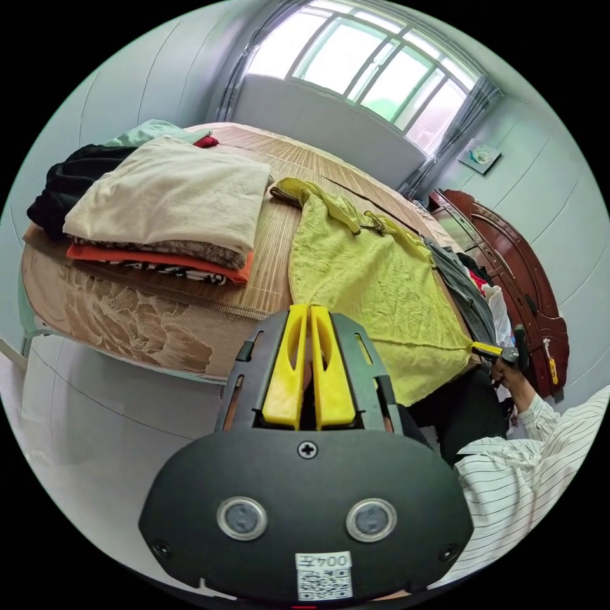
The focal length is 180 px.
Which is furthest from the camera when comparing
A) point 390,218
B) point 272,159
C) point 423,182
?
point 423,182

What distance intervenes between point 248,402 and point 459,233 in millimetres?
2211

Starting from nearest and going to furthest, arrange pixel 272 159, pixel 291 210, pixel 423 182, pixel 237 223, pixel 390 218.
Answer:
1. pixel 237 223
2. pixel 291 210
3. pixel 272 159
4. pixel 390 218
5. pixel 423 182

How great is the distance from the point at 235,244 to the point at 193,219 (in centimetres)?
6.7

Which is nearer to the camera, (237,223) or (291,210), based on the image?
(237,223)

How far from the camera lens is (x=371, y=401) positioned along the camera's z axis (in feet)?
0.215

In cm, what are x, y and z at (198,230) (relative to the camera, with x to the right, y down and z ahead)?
(-13.1, -9.7, 18.3)

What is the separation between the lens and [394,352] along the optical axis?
33.0cm

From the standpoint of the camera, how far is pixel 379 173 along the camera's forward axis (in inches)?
76.08

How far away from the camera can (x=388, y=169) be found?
1.870 meters

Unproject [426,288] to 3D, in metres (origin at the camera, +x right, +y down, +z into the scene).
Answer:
(0.421, -0.077, 0.551)

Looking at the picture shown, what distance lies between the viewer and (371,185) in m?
1.174

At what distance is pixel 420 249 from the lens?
704 mm

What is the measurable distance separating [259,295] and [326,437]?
0.783ft

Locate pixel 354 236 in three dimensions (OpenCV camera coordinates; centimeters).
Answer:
(13.9, -21.7, 48.8)

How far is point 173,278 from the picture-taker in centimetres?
22.0

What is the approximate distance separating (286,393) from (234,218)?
22.9cm

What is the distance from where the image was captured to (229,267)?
0.795ft

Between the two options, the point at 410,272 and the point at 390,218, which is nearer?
the point at 410,272

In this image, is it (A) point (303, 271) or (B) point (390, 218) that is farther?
(B) point (390, 218)

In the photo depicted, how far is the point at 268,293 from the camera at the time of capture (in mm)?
274

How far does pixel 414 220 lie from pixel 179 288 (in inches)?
60.83

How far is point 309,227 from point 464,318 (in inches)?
29.90
